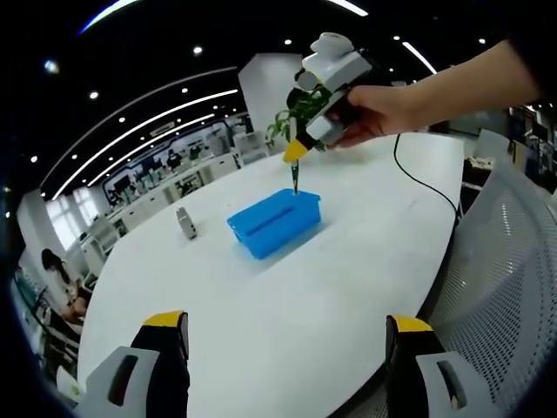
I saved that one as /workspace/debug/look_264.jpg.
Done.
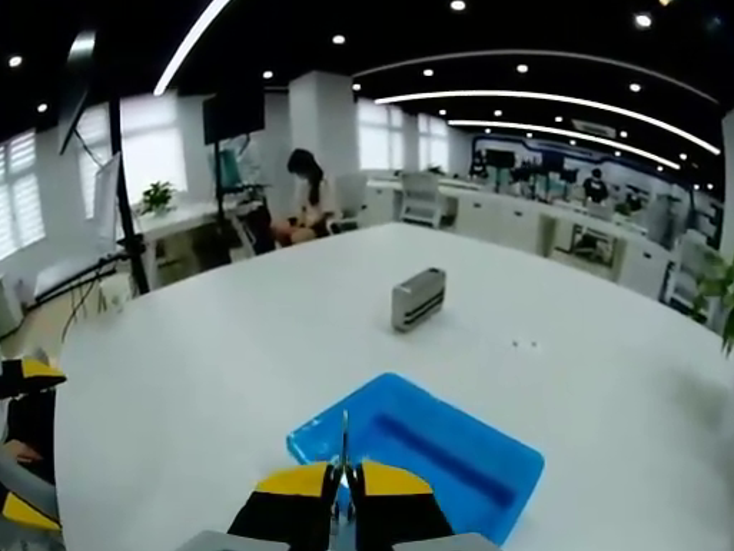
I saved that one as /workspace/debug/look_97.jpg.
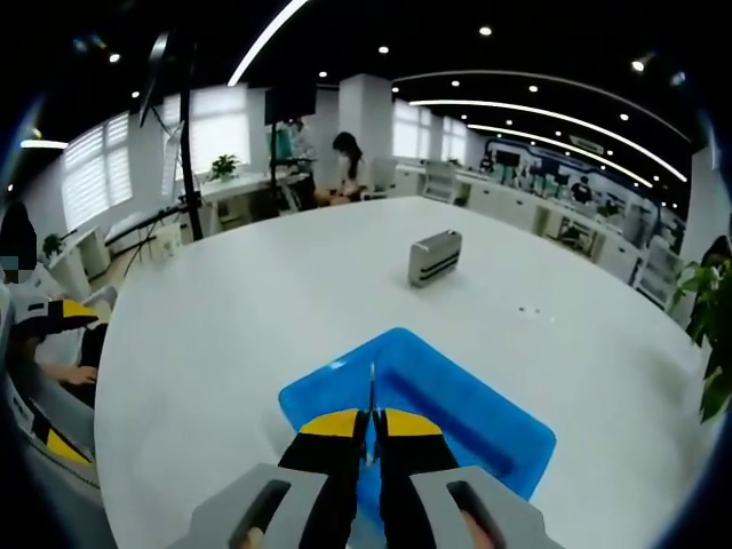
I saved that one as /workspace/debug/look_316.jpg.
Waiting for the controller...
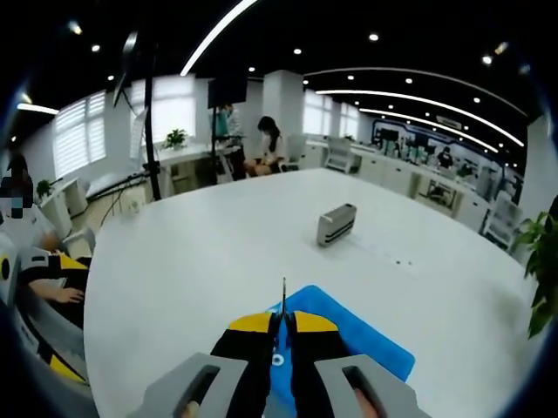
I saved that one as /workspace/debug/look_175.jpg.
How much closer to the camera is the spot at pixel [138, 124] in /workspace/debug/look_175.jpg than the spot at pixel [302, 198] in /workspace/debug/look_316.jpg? 70.7 inches.
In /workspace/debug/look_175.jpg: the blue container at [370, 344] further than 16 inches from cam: Nope.
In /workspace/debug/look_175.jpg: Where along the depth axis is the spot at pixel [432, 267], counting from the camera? 12.4 inches.
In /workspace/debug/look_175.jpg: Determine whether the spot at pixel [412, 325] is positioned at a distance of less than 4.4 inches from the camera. Nope.
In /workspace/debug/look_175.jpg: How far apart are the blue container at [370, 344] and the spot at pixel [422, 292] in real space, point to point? 7.6 inches.
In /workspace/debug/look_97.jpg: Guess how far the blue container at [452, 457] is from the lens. 8.8 inches.
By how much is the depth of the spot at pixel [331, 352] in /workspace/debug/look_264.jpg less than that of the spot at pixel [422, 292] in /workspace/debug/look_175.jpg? 3.8 inches.
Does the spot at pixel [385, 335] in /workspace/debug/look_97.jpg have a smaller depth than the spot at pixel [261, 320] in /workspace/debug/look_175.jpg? Nope.
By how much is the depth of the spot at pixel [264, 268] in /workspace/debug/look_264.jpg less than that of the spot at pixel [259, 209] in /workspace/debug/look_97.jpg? 81.3 inches.
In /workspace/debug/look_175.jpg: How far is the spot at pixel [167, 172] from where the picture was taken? 67.3 inches.
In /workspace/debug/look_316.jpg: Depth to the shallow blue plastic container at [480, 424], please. 6.3 inches.
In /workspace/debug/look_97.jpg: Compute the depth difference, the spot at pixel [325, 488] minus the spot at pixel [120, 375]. -9.3 inches.
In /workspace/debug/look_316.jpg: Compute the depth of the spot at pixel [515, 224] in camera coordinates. 81.5 inches.
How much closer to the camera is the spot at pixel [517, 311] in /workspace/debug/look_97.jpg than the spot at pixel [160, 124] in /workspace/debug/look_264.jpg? 119.6 inches.
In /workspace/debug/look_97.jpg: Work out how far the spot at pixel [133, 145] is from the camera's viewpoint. 116.8 inches.
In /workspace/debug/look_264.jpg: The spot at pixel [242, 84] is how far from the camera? 115.1 inches.
